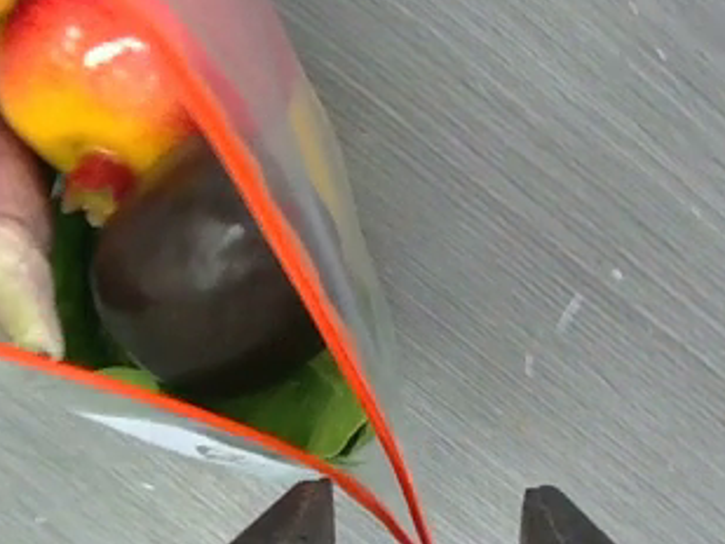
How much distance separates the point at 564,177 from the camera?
373 mm

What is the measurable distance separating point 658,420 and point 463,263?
0.334 feet

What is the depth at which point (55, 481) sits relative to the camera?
36.3 centimetres

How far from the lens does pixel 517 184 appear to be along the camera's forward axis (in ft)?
1.22

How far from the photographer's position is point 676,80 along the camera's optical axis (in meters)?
0.38

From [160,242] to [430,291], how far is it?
5.92 inches

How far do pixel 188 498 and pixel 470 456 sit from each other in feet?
0.37

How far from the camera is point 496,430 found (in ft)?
1.19

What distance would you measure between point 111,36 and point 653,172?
0.22 metres

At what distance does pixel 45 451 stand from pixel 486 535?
177mm

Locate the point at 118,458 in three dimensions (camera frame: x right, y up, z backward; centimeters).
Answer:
(-9.5, -7.4, -36.4)

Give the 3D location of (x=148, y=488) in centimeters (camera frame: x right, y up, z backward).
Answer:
(-8.4, -8.6, -36.2)

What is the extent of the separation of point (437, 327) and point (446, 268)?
24 mm

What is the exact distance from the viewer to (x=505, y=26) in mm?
380

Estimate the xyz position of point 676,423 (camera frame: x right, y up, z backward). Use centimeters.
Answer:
(12.8, -6.1, -36.2)

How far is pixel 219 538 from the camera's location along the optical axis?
360mm

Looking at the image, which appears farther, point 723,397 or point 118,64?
point 723,397

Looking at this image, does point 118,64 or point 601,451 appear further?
point 601,451

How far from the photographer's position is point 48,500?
0.36 meters

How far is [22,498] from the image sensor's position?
36.3cm

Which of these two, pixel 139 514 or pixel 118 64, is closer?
pixel 118 64
